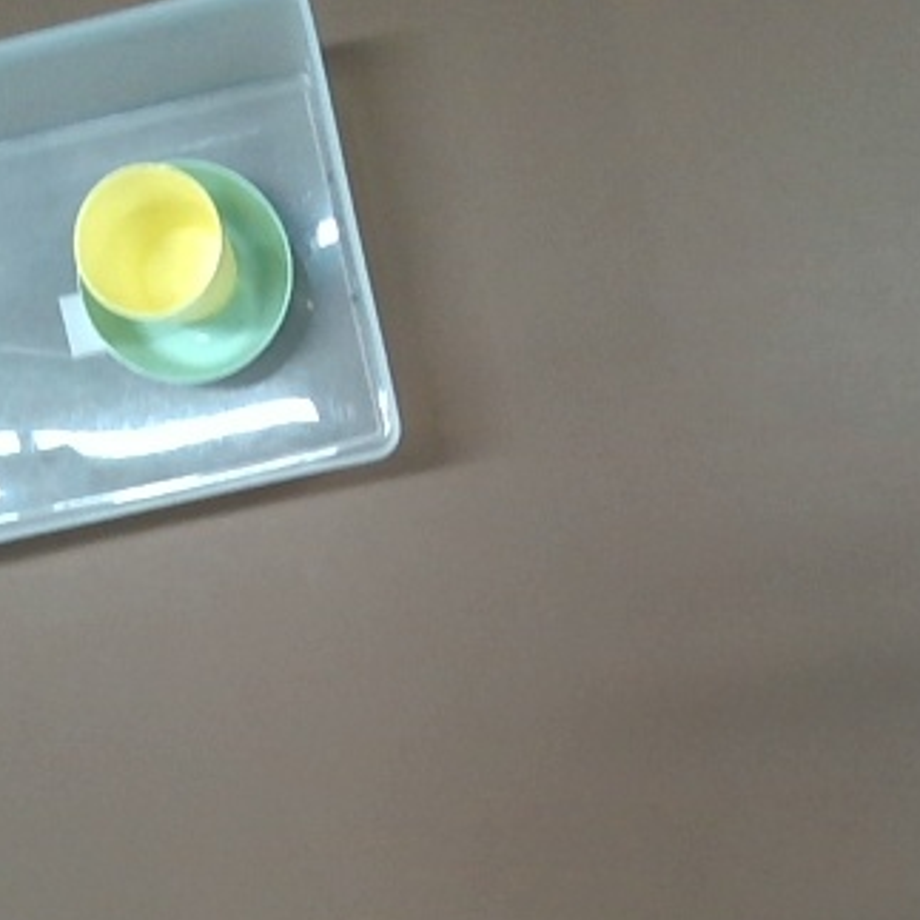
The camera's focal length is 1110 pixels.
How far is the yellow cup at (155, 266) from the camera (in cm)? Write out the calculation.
True size ≈ 8.2 cm
Edges: (155, 163), (155, 323)
Size in the image = 323 - 163 = 160 px
Depth = focal length × true size / size in the image = 1110 × 8.2 / 160 = 56.9 cm
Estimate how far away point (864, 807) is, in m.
0.676
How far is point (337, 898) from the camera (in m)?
0.685
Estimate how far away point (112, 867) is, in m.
0.685
